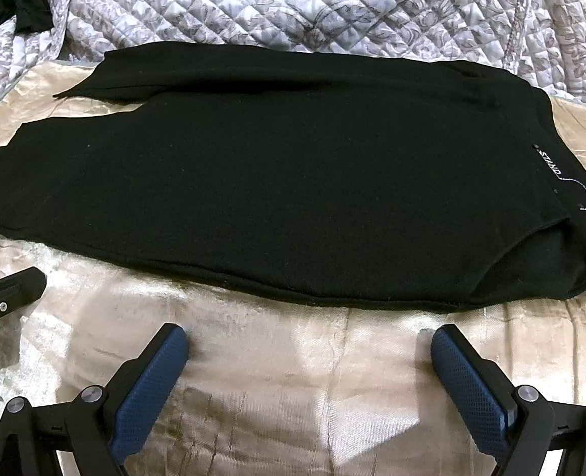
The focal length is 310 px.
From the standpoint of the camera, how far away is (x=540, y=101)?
21.7cm

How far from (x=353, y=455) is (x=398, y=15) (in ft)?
1.48

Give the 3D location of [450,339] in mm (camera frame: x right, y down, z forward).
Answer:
(53, 34, 91)

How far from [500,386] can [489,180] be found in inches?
5.23

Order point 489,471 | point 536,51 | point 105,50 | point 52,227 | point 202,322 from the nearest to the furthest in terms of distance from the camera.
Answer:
point 489,471
point 202,322
point 52,227
point 536,51
point 105,50

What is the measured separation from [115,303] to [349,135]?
165 mm

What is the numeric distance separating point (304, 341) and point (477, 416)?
66mm

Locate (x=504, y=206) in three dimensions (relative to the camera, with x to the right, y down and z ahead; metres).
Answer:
(0.114, -0.018, 0.140)

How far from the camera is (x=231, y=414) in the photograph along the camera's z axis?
0.302ft

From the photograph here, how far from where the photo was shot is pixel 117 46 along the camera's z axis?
385 mm

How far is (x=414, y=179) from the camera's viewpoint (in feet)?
0.52

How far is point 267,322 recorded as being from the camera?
116 mm

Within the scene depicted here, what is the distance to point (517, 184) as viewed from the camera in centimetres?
15.3

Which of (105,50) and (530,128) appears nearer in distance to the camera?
(530,128)

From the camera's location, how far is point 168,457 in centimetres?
8.1

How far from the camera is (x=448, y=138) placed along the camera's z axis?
0.610 ft

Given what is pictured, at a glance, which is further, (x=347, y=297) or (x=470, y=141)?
(x=470, y=141)

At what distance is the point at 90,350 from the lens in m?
0.10

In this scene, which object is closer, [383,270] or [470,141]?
[383,270]

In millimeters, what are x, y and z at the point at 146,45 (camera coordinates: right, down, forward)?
(-221, -286, 361)

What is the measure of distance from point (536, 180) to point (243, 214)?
186mm

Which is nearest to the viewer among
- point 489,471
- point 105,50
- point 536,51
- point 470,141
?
point 489,471

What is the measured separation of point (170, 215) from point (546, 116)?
1.092ft
